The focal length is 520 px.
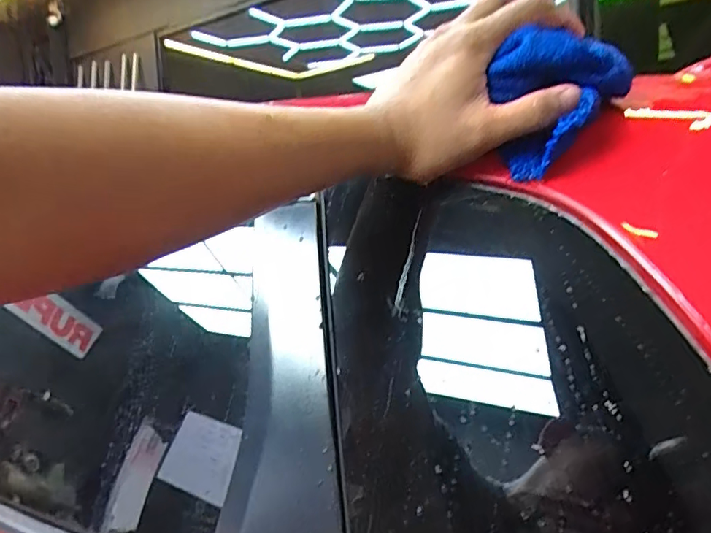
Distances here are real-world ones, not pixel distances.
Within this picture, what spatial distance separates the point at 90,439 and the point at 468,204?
69.90 inches

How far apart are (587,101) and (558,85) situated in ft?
0.07

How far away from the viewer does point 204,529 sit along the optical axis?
39.5cm

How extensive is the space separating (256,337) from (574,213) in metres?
0.23

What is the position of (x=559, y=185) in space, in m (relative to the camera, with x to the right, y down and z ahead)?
(0.127, -0.051, 0.324)

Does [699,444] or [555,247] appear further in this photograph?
[555,247]

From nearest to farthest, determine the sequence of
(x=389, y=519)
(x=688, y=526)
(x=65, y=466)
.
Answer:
1. (x=688, y=526)
2. (x=389, y=519)
3. (x=65, y=466)

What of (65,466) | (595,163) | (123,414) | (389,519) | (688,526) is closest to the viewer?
(688,526)

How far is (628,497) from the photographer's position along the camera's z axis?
24.8cm

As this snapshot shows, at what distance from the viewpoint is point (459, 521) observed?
0.920 feet

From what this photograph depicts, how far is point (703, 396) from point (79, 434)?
188.6cm

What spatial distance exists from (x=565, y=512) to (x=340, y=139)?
0.764 ft

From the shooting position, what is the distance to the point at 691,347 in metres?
0.25

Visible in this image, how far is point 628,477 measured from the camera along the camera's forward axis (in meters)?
0.25

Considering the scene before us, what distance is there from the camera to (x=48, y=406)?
1.73 meters

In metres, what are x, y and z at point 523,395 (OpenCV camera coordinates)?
(0.325, 0.249, 1.009)

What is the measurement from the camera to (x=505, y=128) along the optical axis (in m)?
0.32

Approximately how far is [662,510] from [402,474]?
13.1cm

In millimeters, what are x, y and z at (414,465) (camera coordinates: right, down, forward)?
(34, 115, 301)

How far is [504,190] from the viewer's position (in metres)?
0.33

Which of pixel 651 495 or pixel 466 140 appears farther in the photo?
pixel 466 140

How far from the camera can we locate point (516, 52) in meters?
0.32
